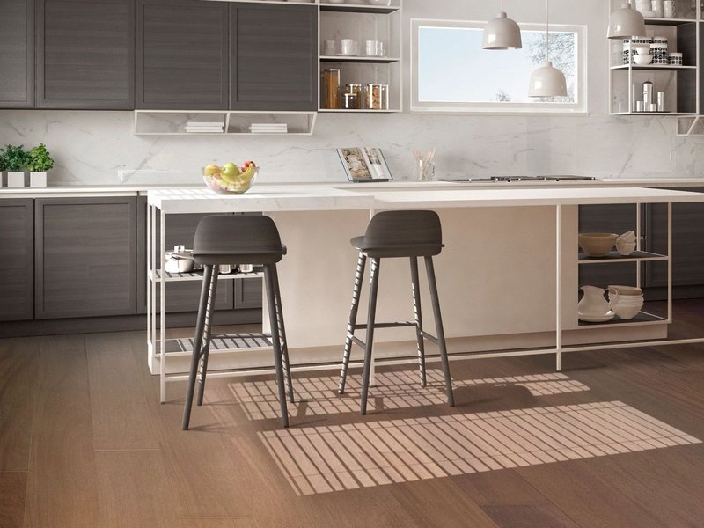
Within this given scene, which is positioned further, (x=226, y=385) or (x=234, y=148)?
(x=234, y=148)

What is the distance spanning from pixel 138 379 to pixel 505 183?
123 inches

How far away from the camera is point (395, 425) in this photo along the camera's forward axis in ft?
11.9

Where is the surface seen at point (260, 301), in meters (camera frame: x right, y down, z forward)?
(-0.60, 0.24, 5.92)

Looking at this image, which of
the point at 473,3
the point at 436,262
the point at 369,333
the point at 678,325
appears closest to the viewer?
the point at 369,333

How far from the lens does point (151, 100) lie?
231 inches

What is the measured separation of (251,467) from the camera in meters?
3.14

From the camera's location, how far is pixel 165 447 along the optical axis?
336 cm

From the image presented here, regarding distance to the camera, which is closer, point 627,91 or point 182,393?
point 182,393

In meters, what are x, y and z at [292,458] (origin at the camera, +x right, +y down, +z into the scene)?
(-0.21, 0.70, 3.23)

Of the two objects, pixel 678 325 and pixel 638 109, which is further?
pixel 638 109

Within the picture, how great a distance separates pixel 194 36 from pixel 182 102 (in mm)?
431

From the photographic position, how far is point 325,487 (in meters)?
2.95

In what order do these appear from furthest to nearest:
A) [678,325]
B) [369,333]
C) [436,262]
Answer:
[678,325]
[436,262]
[369,333]

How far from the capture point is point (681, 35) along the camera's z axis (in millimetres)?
7168

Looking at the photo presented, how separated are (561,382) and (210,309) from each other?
1730mm

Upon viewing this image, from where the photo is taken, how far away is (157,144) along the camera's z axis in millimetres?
6312

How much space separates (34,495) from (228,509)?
65cm

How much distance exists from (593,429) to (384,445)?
33.3 inches

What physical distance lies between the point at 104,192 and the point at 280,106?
4.36ft

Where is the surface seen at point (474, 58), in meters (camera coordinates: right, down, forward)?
(0.95, -1.59, 7.03)

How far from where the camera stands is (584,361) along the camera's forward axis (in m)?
4.75

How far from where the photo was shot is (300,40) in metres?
6.08
